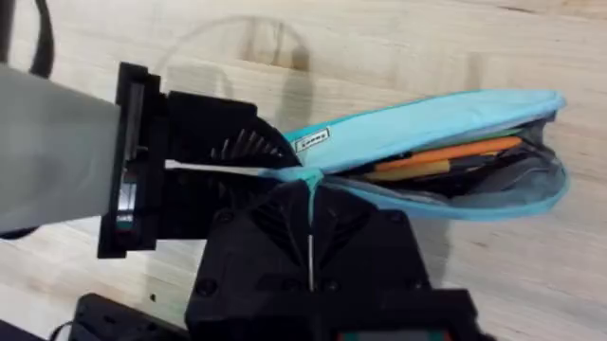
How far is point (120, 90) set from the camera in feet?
0.59

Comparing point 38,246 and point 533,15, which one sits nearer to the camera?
point 533,15

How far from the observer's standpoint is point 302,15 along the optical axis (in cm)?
35.4

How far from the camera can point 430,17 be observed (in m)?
0.33

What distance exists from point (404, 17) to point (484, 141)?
0.14 m

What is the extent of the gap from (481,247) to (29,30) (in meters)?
0.57

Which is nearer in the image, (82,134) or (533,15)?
(82,134)

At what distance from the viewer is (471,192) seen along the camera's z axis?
0.27m

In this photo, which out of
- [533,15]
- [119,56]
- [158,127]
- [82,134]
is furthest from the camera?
[119,56]

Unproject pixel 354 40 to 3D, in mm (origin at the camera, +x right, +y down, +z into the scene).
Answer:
(45, -123, 340)

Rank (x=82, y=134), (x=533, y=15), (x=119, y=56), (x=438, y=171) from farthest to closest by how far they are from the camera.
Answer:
(x=119, y=56)
(x=533, y=15)
(x=438, y=171)
(x=82, y=134)

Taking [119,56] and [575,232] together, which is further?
[119,56]

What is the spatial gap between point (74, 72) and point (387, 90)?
14.38 inches

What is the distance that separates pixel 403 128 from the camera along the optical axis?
247 millimetres

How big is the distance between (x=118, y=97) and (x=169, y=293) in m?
0.26

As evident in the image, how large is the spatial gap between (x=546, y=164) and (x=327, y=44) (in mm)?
216

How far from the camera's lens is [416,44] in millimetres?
326

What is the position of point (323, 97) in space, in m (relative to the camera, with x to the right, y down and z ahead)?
(0.016, -0.068, 0.343)

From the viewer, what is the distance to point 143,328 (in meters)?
0.36

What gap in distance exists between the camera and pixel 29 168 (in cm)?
12.5

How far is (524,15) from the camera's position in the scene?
30.7cm

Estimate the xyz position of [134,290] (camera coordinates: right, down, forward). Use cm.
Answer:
(-18.8, 13.6, 37.6)

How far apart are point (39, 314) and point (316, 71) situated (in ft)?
1.38
